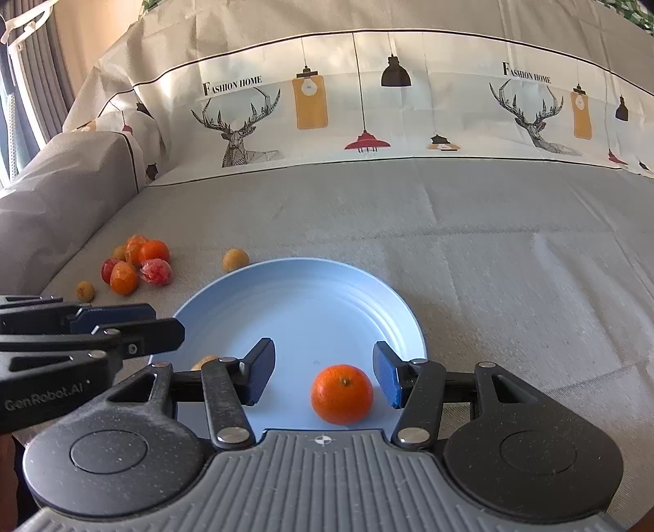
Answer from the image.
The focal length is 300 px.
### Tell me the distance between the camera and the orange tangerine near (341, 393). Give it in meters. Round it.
Roughly 0.17 meters.

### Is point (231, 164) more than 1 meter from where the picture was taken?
No.

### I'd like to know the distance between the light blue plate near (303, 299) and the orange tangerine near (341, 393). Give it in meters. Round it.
Roughly 0.11 meters.

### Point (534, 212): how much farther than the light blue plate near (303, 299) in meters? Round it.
Roughly 0.06 meters.

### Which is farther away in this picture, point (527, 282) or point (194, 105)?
Point (194, 105).

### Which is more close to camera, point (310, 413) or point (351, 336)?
Point (310, 413).

